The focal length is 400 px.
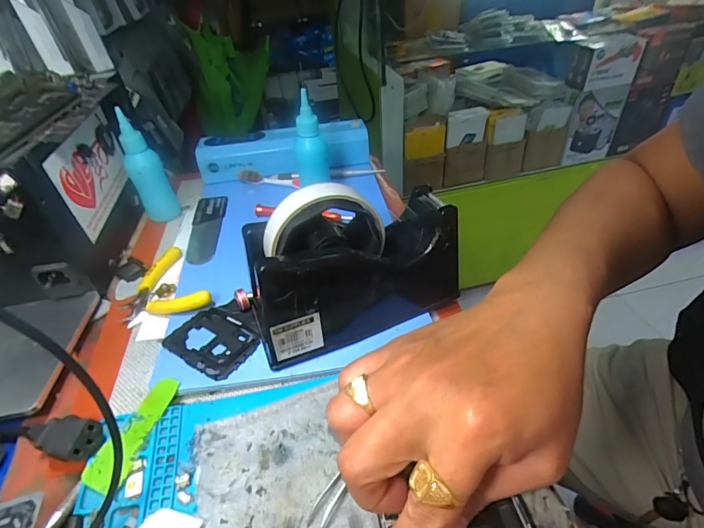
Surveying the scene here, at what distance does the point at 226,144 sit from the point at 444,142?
27.52 inches

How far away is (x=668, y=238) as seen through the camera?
1.109ft

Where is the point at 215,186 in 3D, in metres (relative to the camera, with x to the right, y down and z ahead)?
(-0.167, -0.095, 0.492)

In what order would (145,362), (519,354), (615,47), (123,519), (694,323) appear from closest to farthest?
(519,354)
(123,519)
(145,362)
(694,323)
(615,47)

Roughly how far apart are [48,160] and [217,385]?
0.730 ft

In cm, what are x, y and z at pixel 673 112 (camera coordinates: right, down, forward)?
(94.2, -44.4, 117.6)

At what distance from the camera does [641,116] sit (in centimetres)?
117.2

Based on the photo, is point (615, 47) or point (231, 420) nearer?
point (231, 420)

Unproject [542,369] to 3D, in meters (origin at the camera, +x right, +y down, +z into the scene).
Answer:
(0.088, 0.049, 0.185)

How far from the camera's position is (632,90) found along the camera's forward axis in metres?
1.124

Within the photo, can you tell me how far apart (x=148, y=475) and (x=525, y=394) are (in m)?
0.216

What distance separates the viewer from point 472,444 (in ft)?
0.538

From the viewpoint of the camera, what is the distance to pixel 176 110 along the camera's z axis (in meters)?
1.045

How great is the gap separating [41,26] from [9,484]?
419mm

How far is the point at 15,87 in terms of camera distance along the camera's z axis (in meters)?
0.344

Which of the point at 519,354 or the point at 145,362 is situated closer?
the point at 519,354

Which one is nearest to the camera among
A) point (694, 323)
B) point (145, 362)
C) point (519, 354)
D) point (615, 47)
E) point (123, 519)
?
point (519, 354)

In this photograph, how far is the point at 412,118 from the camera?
0.997m

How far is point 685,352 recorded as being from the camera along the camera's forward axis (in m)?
0.460

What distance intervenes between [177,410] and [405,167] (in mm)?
899

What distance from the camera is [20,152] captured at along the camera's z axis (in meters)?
0.288

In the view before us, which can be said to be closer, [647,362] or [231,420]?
[231,420]

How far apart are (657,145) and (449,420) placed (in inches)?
12.32
